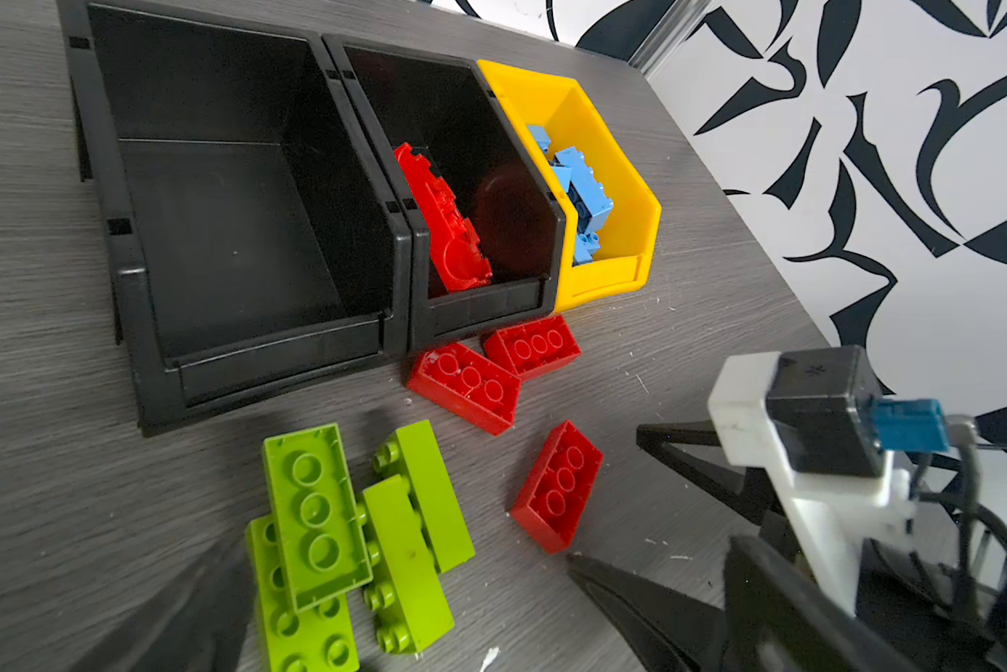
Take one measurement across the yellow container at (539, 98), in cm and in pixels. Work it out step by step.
True size ≈ 18.6 cm
Edges: (550, 75), (619, 293)
Size in the image = sqrt((619 - 550)^2 + (293 - 75)^2) = 229 px
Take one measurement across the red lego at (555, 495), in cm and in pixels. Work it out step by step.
True size ≈ 6.9 cm
Edges: (534, 539), (585, 438)
Size in the image = sqrt((585 - 534)^2 + (539 - 438)^2) = 113 px
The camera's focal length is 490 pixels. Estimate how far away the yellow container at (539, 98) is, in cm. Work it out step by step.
Distance = focal length * true size / size in the image = 490 * 18.6 / 229 = 39.8 cm
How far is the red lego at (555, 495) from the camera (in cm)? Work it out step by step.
Distance = focal length * true size / size in the image = 490 * 6.9 / 113 = 29.9 cm
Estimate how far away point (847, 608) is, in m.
0.178
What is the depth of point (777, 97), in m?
0.705
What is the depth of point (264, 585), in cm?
19.3
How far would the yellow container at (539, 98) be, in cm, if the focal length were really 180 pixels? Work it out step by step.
Distance = focal length * true size / size in the image = 180 * 18.6 / 229 = 14.6 cm
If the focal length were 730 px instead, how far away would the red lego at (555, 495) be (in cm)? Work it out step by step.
Distance = focal length * true size / size in the image = 730 * 6.9 / 113 = 44.6 cm
